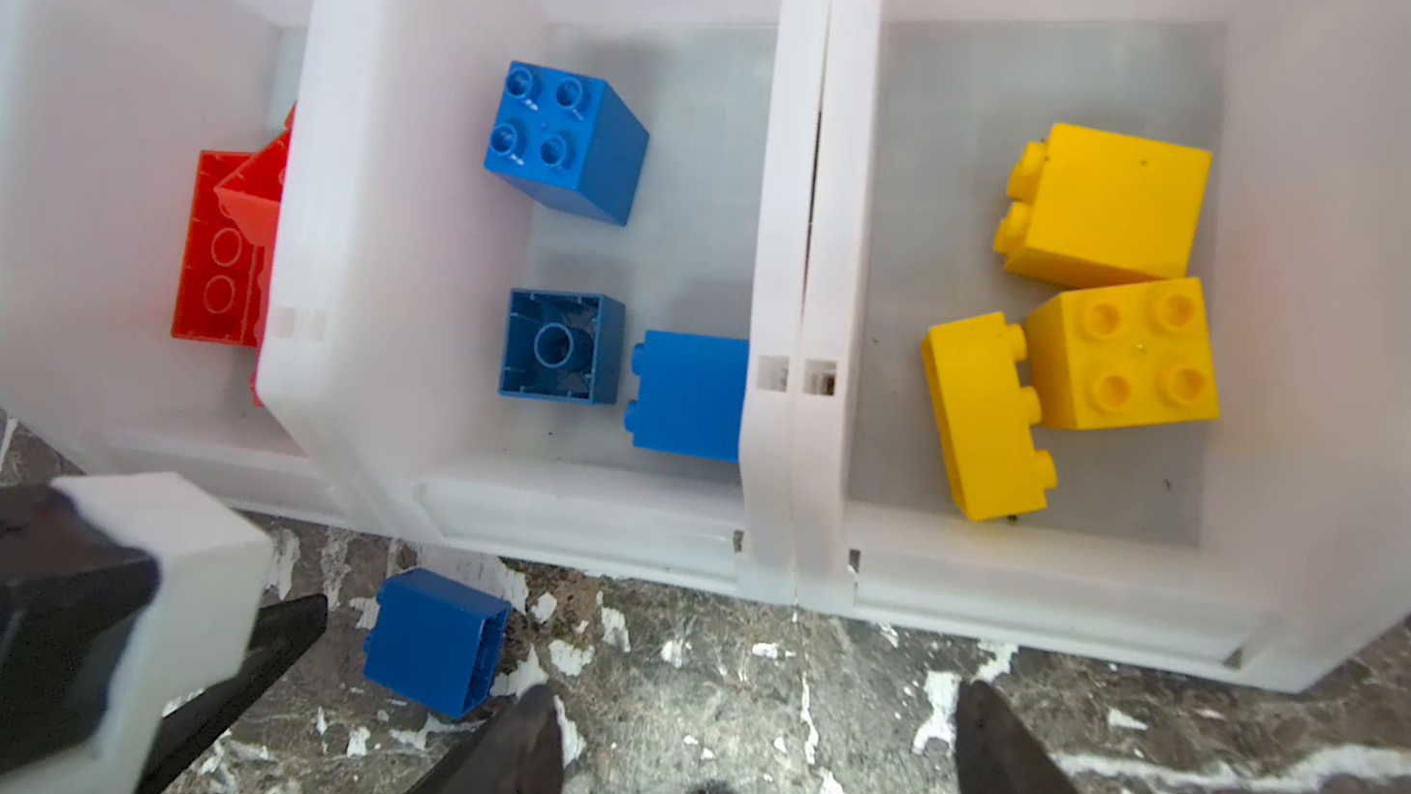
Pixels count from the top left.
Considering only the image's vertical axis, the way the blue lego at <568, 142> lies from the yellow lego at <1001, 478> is up.
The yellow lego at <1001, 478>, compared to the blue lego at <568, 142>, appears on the right side in the image.
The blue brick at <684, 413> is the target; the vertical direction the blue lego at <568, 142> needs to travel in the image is down.
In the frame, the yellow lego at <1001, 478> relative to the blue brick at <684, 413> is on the right.
